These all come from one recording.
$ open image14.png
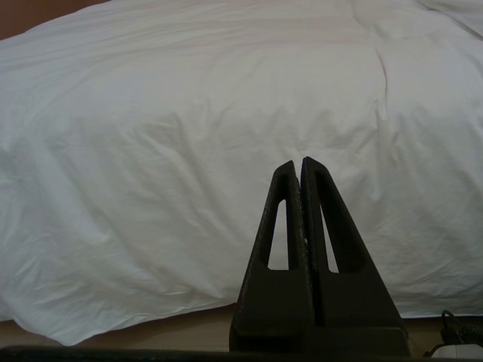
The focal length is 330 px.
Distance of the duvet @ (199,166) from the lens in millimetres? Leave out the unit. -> 523
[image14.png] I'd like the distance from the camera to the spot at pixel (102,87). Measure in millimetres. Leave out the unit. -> 566
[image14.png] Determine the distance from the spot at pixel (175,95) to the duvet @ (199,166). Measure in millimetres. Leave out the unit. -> 121
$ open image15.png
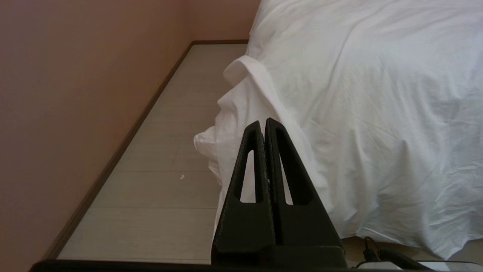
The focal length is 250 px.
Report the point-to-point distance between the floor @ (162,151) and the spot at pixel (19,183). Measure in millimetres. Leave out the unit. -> 581
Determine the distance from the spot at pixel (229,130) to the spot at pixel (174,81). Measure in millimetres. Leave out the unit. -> 1447
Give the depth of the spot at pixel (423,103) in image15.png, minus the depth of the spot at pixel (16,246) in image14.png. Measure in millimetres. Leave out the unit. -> -90
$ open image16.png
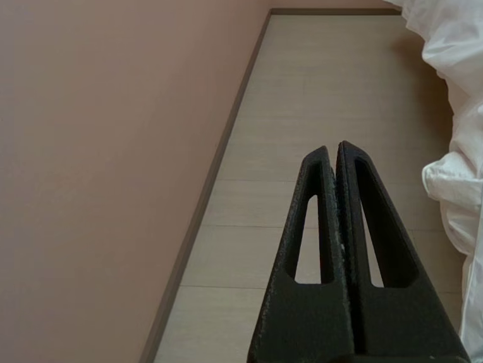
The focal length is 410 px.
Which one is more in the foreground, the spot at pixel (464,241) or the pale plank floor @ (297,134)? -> spot at pixel (464,241)
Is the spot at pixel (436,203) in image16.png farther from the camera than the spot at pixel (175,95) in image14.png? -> yes
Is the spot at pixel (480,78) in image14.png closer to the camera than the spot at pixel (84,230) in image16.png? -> yes
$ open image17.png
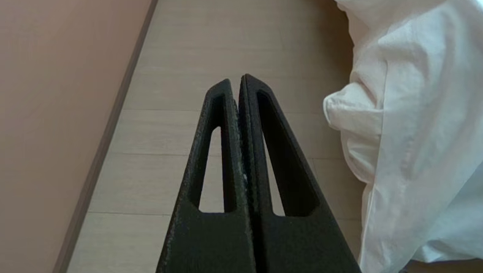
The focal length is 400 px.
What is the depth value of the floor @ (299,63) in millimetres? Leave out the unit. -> 1464
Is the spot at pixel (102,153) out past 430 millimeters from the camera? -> yes
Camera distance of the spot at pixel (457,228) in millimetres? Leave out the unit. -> 641
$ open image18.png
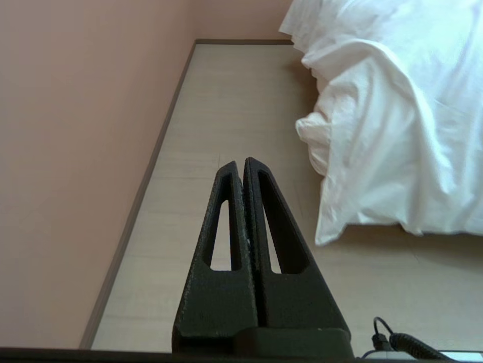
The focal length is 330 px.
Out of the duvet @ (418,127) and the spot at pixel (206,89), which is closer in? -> duvet @ (418,127)
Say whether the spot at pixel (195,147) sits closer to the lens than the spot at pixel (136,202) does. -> no
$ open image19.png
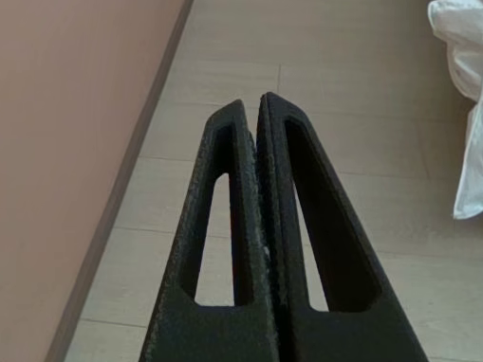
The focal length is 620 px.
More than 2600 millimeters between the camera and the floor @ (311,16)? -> no
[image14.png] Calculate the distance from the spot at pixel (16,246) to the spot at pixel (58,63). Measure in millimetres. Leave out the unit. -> 345
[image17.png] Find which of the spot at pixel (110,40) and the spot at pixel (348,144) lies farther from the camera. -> spot at pixel (110,40)
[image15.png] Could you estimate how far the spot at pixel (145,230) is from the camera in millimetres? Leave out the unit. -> 855
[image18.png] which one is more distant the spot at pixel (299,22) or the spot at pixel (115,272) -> spot at pixel (299,22)
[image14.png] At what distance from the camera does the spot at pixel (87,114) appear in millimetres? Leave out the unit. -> 546
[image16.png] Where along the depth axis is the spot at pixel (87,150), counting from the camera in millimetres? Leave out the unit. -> 603
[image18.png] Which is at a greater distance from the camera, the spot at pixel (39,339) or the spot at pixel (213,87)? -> spot at pixel (213,87)
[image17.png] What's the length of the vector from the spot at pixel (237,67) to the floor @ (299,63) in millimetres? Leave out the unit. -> 230
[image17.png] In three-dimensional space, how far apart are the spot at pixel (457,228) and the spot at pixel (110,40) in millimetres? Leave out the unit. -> 923
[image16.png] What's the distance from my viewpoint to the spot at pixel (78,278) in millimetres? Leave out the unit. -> 587
